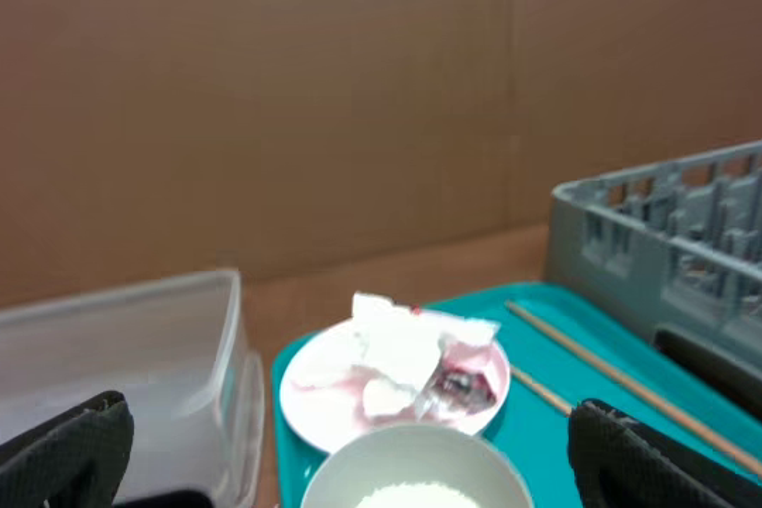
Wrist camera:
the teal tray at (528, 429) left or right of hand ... Right
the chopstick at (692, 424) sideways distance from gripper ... Right 229 mm
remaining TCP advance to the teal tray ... 167 mm
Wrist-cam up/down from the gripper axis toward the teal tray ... Down
